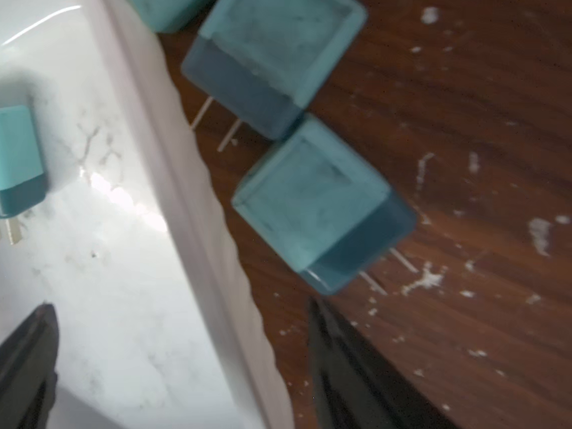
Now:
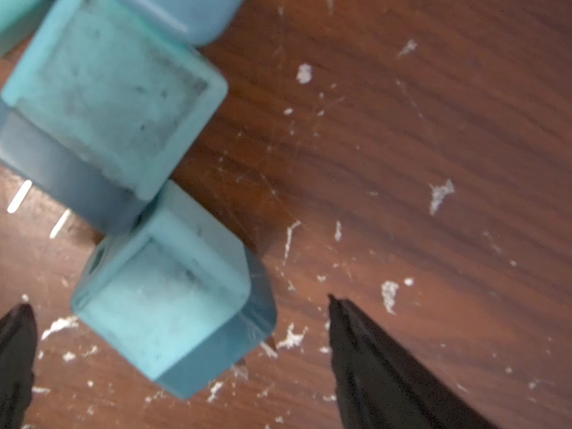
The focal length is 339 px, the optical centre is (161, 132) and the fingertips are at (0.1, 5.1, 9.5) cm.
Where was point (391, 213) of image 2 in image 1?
[533, 144]
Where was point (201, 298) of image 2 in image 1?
[345, 192]
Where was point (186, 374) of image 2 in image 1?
[332, 265]
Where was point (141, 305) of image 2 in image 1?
[293, 199]
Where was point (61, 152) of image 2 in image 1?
[239, 70]
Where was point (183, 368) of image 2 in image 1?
[330, 259]
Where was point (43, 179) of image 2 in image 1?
[223, 92]
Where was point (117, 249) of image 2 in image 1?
[274, 152]
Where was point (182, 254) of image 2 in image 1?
[329, 153]
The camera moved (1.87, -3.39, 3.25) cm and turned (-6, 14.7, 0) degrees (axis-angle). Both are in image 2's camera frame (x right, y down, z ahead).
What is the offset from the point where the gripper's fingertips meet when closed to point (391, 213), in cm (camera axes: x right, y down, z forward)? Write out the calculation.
Same point in image 1: (533, 144)
Lens distortion: small
Corrected for the turn = (533, 144) rotated by (6, -14.7, 0) degrees = (381, 109)
Disparity in y = 109 - 213 = -104 px
Pixels from centre = 109 - 132 = -23 px
Depth = (focal length * move down - pixels from centre * move ahead) / disparity = (339 * (-3.39) - (-23) * 3.25) / (-104) = (-1149.21 - (-74.75)) / (-104) = -1074.46 / (-104) = 10.3 cm
Right of the camera: about 6.9 cm
Down from the camera: about 2.3 cm
From the fingertips = (right, down, depth) - fingertips = (6.9, 2.3, 10.3) - (0.1, 5.1, 9.5) = (6.8, -2.8, 0.8) cm
If I closed now, would that point be between the fingertips? no
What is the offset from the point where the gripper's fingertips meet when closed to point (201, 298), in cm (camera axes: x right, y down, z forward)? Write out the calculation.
Same point in image 1: (345, 192)
Lens distortion: small
Corrected for the turn = (345, 192) rotated by (6, -14.7, 0) degrees = (243, 152)
Disparity in y = 152 - 298 = -146 px
Pixels from centre = 152 - 132 = 20 px
Depth = (focal length * move down - pixels from centre * move ahead) / disparity = (339 * (-3.39) - 20 * 3.25) / (-146) = (-1149.21 - 65) / (-146) = -1214.21 / (-146) = 8.3 cm
Right of the camera: about 1.0 cm
Down from the camera: about 3.8 cm
From the fingertips = (right, down, depth) - fingertips = (1.0, 3.8, 8.3) - (0.1, 5.1, 9.5) = (0.9, -1.3, -1.2) cm
If I closed now, would that point be between the fingertips? maybe
